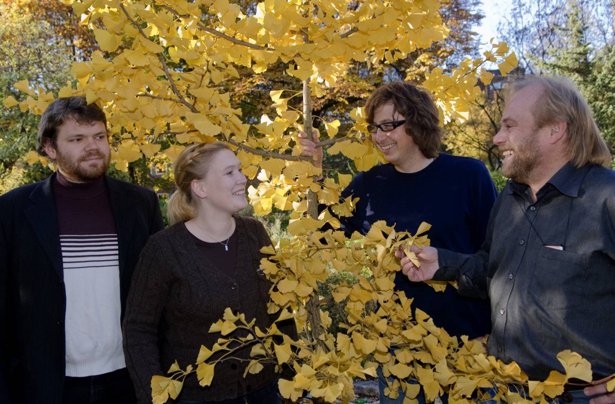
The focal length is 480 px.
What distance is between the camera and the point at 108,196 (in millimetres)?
2031

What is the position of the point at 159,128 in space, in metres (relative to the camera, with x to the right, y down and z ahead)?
(-0.54, -0.27, 1.74)

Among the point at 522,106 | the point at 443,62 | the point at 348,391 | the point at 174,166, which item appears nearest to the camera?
the point at 348,391

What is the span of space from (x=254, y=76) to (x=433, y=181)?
960cm

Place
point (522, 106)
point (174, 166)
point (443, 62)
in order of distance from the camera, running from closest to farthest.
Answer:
point (522, 106), point (174, 166), point (443, 62)

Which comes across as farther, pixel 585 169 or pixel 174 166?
pixel 174 166

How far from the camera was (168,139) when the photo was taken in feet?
7.09

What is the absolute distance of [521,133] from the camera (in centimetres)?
158

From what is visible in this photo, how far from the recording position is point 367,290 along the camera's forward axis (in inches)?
63.3

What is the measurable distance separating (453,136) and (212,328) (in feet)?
61.4

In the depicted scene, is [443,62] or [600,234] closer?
[600,234]

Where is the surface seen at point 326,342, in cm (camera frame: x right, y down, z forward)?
(6, 48, 163)

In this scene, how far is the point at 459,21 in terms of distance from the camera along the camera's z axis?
15.0 metres

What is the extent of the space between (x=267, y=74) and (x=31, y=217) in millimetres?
9915

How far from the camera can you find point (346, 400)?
1.58 metres

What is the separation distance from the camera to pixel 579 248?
143cm

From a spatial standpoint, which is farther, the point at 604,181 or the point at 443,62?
the point at 443,62

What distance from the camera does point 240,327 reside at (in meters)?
1.53

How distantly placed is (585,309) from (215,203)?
1266 millimetres

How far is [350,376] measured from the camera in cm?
136

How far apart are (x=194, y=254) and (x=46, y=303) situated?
1.98ft

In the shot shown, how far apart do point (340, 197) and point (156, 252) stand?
78cm

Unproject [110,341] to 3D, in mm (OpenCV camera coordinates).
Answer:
(-759, 537, 1852)
